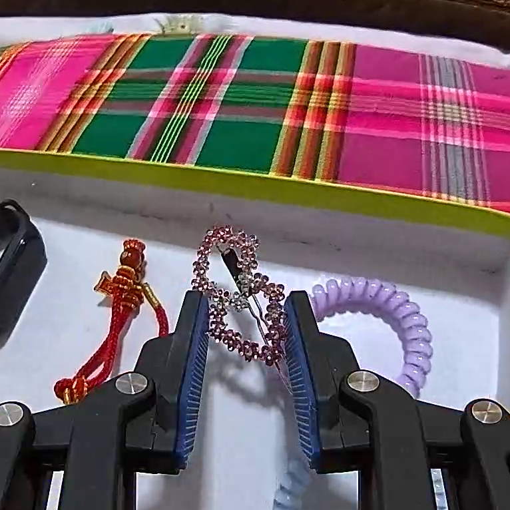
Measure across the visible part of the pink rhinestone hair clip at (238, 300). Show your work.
Real span ~ 4.3 cm
Edges: (236, 229), (241, 355)
Span in the image = sqrt((241 - 236)**2 + (355 - 229)**2) = 126 px
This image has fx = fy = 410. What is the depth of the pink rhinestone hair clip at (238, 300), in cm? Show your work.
Depth = focal length * real span / span in the image = 410 * 4.3 / 126 = 14.0 cm
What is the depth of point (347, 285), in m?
0.138
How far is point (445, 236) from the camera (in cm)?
13.1
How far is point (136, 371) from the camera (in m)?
0.084
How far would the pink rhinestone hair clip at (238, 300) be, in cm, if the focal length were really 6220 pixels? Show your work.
Depth = focal length * real span / span in the image = 6220 * 4.3 / 126 = 212.3 cm
